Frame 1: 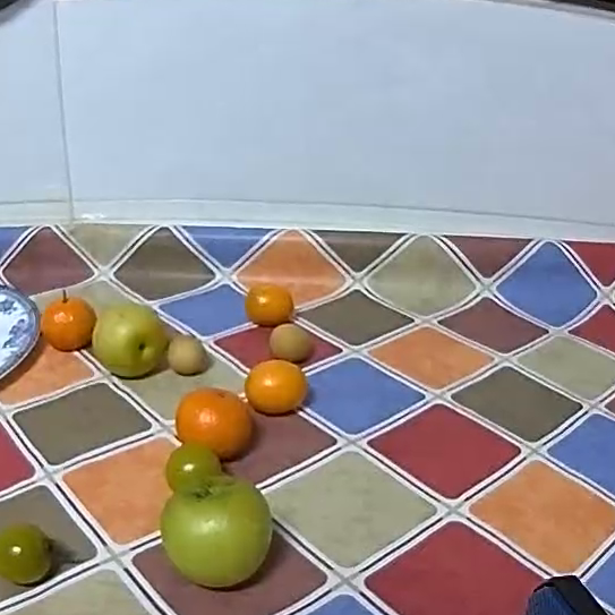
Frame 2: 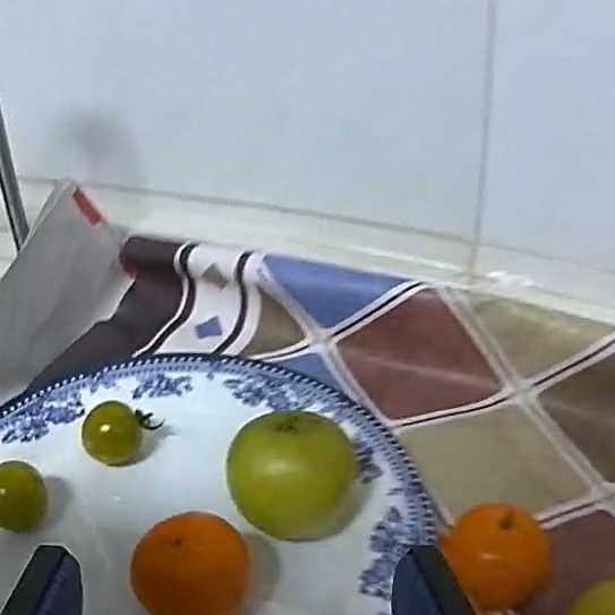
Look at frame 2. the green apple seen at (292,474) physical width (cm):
5.0
